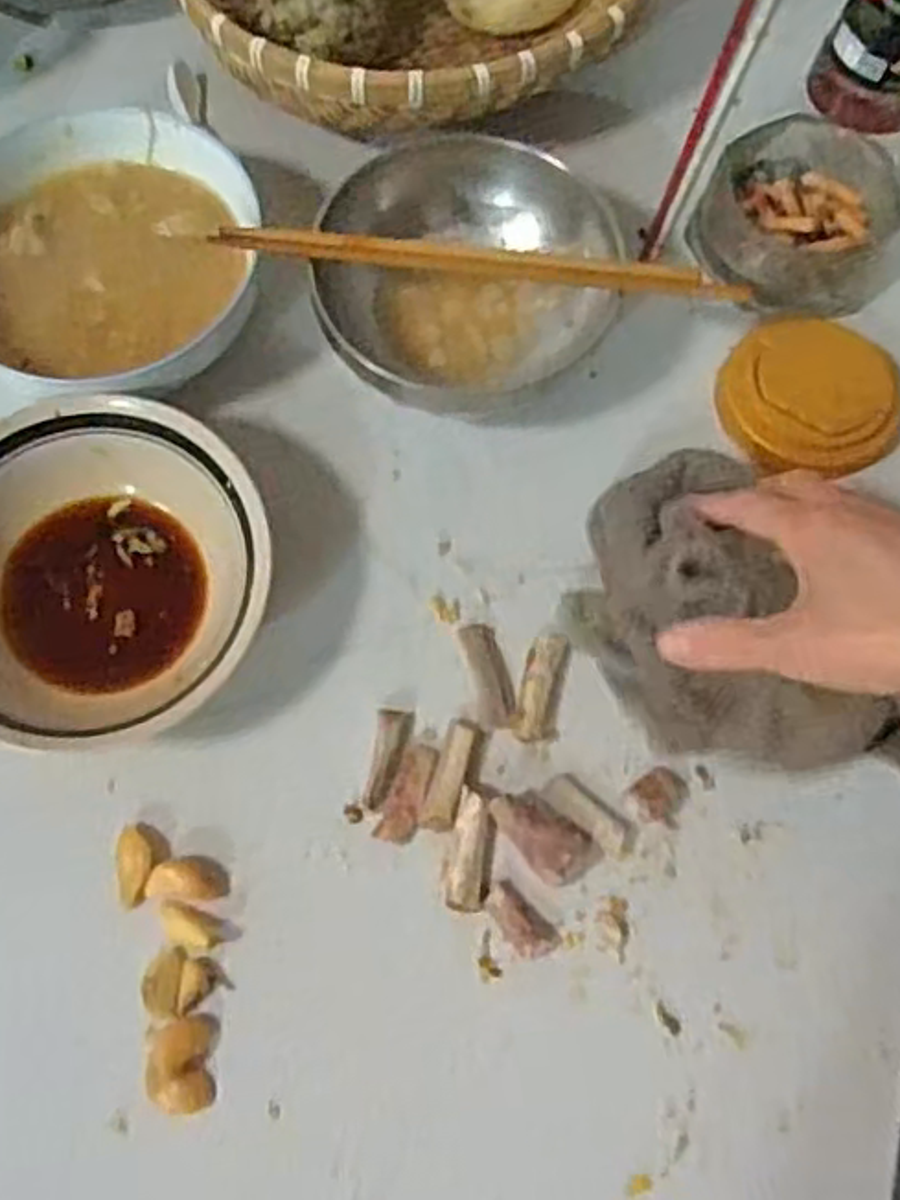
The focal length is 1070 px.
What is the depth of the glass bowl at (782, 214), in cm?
58.5
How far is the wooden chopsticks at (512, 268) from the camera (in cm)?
52.2
